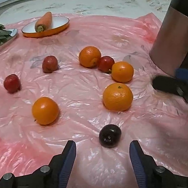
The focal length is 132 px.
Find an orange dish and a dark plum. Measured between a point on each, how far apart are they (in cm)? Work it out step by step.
Orange dish: pixel (58, 29), depth ≈ 34.3 cm
Dark plum: pixel (110, 135), depth ≈ 14.9 cm
Gap across the image ≈ 31.6 cm
Depth gap = 34.3 - 14.9 = 19.4 cm
Straight-line distance = √(gap across the image² + depth gap²) = √(31.6² + 19.4²) = 37.1 cm
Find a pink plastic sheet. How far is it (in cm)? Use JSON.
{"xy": [79, 180], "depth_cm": 12.5}
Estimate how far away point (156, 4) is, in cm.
71.5
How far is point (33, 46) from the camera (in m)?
0.280
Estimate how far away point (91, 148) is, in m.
0.152
